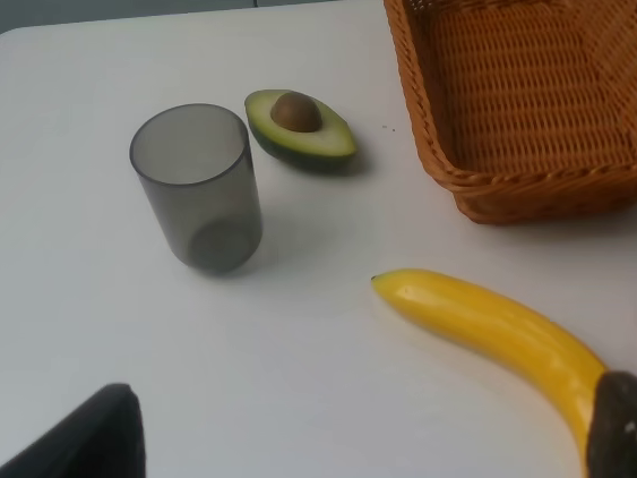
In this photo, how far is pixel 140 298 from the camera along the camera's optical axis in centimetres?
45.2

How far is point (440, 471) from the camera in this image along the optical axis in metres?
0.37

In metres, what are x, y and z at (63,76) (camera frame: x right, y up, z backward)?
(-0.217, 0.139, -0.597)

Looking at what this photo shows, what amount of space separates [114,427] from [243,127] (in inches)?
13.03

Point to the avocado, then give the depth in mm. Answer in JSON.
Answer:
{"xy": [301, 130], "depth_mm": 495}

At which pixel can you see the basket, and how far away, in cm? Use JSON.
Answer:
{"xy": [559, 185], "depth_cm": 40.8}

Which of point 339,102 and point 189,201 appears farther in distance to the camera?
point 339,102

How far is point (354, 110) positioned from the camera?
0.56 meters

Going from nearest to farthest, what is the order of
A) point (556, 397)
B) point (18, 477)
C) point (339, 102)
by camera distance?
point (18, 477)
point (556, 397)
point (339, 102)

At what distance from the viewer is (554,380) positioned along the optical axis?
0.37 m

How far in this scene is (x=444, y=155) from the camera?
0.42 meters

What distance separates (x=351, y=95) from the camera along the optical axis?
56.7cm

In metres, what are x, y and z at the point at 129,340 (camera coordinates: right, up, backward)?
(-0.117, -0.063, -0.434)

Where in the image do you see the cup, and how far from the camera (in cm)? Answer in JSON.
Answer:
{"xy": [196, 185], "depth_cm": 38.3}

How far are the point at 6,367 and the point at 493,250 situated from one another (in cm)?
31.8

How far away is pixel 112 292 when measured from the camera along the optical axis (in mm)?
456

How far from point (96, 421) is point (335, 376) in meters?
0.33

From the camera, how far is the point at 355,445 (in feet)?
1.26

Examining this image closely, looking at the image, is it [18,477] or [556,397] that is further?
[556,397]

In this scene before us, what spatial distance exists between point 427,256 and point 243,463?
0.587 ft

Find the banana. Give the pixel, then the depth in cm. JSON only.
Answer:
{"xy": [492, 326], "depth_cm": 39.2}
